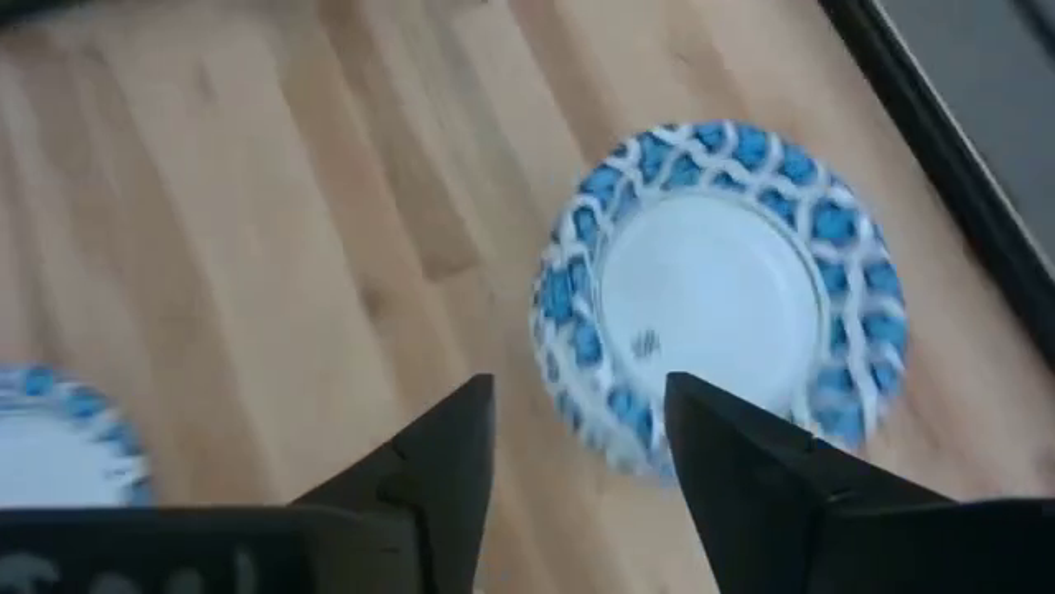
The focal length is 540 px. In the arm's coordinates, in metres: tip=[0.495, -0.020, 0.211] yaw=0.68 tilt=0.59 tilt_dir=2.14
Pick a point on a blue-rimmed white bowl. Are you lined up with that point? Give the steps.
Blue-rimmed white bowl: pixel (716, 289)
Spot straight below the gripper: (518, 413)
Error right in the picture ≈ 0.099 m
Error up in the picture ≈ 0.062 m
Picture right, in the arm's axes = (cos(yaw), sin(yaw)) = (cos(0.68), sin(0.68)) = (0.778, 0.629)
Picture up, in the arm's axes = (-sin(yaw), cos(yaw)) = (-0.629, 0.778)
Move = error right × picture right + error up × picture up = 0.099 × (0.778, 0.629) + 0.062 × (-0.629, 0.778) = (0.038, 0.111) m
New position = tip + move = (0.495, -0.020) + (0.038, 0.111) = (0.533, 0.091) m
Length of the move = √(0.038² + 0.111²) = 0.117 m
Lined up (within 0.02 m)? 0.117 ≥ 0.02, so no
